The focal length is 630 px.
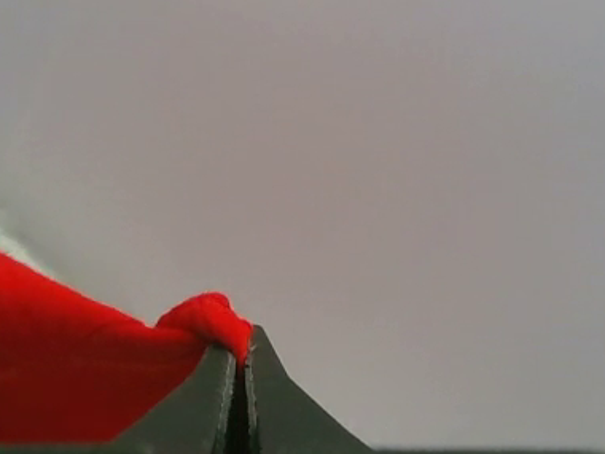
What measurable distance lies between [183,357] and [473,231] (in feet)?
1.855

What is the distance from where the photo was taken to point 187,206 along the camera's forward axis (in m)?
0.782

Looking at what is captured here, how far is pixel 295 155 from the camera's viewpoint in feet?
2.325

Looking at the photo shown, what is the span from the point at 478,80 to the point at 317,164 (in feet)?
0.611

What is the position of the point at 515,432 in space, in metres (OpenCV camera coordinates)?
(0.240, 0.233, 0.718)

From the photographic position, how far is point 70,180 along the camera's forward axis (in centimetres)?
83.8

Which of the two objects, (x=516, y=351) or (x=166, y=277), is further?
(x=166, y=277)

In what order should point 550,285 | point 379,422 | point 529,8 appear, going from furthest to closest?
point 379,422 > point 550,285 > point 529,8

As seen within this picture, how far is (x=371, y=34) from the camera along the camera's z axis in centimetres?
64.0

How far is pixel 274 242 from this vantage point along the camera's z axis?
2.473ft

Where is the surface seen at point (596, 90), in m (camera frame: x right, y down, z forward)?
(0.261, -0.122, 0.587)

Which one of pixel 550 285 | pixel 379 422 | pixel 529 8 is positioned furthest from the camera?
pixel 379 422

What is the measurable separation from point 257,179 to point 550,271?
32.9cm

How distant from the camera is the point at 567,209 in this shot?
0.624 meters

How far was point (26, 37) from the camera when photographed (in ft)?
2.593

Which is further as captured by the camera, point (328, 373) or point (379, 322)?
point (328, 373)

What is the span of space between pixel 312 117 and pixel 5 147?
46.8cm

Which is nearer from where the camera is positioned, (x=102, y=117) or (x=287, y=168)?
(x=287, y=168)

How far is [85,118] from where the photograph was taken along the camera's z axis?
797mm

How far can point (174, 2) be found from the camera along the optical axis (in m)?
0.703

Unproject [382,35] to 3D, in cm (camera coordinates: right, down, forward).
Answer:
(7.8, -18.8, 63.7)

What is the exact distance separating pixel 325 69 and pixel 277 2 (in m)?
0.086

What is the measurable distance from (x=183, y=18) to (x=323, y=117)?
7.72 inches
